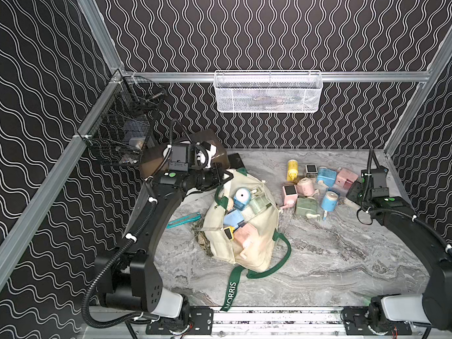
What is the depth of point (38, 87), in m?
0.60
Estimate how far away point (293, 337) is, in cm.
74.5
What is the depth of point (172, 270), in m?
0.86
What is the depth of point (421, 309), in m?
0.51
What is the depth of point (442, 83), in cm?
91.1
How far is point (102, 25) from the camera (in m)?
0.81
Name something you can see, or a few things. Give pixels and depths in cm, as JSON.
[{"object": "white wire basket", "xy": [301, 94], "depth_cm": 88.5}, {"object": "teal utility knife", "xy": [197, 216], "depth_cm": 98.6}]
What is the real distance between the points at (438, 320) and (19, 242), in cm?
84.8
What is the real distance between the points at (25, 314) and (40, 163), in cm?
35.5
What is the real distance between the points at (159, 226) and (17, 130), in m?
1.00
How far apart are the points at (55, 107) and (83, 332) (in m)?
0.67
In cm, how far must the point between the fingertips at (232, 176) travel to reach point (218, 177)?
11.1
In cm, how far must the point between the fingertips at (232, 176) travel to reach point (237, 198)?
12.9
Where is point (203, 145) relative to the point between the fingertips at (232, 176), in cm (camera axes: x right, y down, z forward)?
-8.4, -9.6, -5.8
